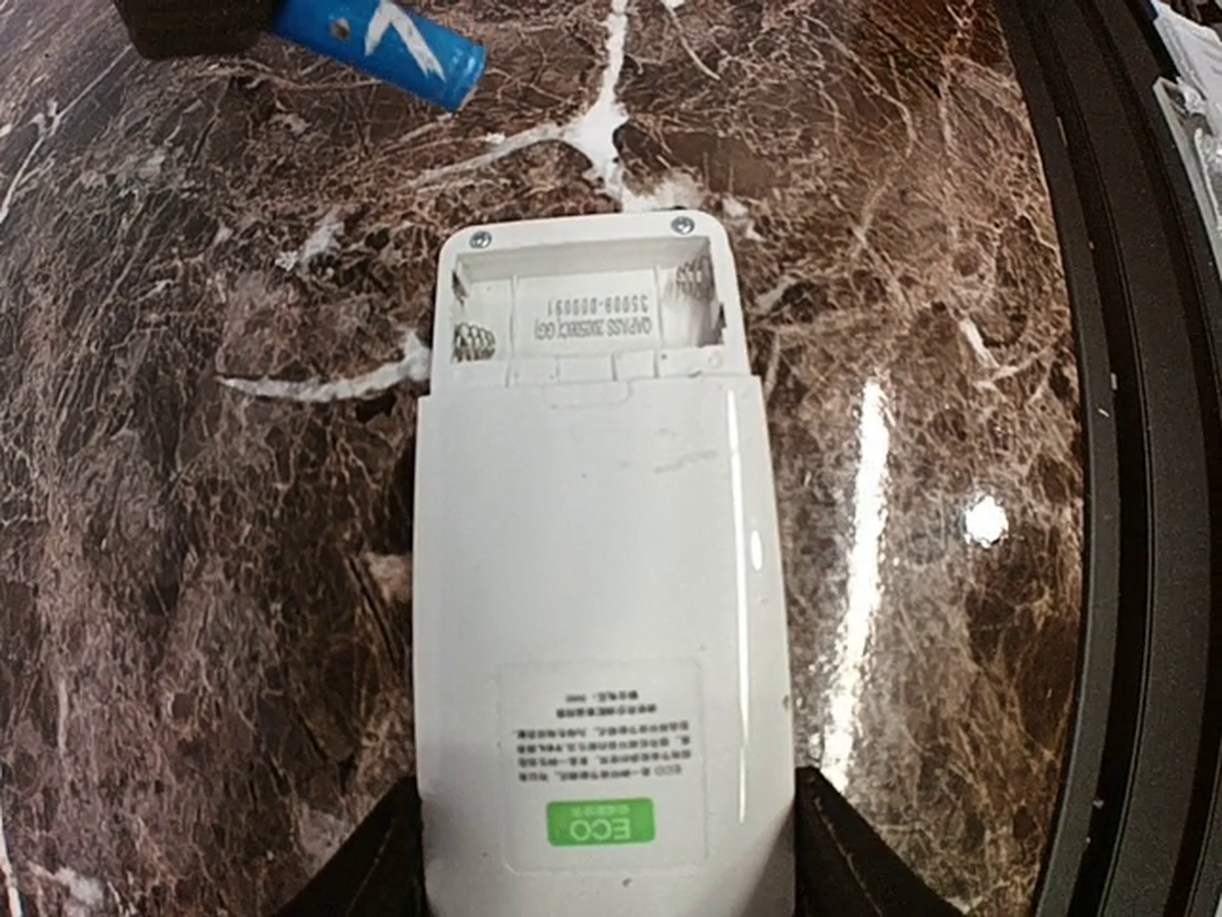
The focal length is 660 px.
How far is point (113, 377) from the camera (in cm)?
13.0
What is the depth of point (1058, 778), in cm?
9.0
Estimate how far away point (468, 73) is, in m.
0.073
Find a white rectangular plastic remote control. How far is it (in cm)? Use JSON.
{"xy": [604, 730], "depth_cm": 8.4}
